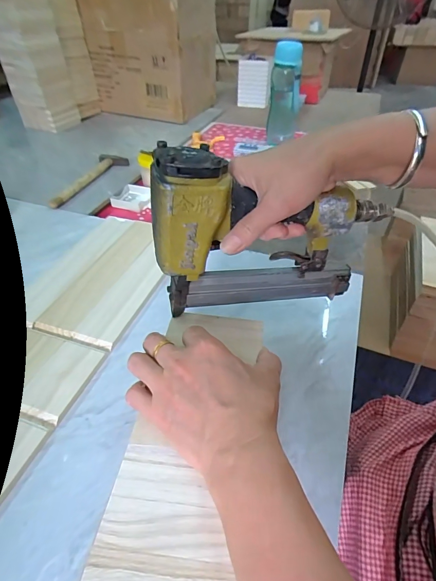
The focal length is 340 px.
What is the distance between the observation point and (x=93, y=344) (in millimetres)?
412

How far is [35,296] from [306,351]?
0.392m

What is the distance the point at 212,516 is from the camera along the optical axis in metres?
0.231

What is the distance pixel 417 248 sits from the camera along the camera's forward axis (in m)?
0.682

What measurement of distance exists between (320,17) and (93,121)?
898 mm

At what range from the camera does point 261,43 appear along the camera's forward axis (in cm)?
120.4

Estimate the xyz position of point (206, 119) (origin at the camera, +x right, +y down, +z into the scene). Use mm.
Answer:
(-36, -565, 1107)

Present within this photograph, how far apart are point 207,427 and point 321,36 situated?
146.0 cm

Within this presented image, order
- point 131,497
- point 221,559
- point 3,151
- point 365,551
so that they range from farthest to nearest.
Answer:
point 3,151, point 365,551, point 131,497, point 221,559

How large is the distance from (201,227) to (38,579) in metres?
0.299

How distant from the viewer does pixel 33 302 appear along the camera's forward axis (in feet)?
1.594

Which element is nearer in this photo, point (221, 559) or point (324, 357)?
point (221, 559)

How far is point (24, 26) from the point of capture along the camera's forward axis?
2.786ft

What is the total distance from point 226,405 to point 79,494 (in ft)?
0.565

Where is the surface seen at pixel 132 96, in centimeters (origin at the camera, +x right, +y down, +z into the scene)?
(-27.6, -62.5, 108.2)

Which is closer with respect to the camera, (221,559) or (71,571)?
(221,559)

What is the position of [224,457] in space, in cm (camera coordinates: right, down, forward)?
(0.4, 10.8, 21.7)

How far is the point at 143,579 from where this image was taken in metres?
0.206

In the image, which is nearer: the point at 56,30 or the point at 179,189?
the point at 179,189

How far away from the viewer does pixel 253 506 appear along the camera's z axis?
18.8 cm

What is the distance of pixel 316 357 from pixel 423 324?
0.397 metres

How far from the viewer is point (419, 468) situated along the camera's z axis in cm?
30.3

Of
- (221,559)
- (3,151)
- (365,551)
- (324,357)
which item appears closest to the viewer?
(221,559)
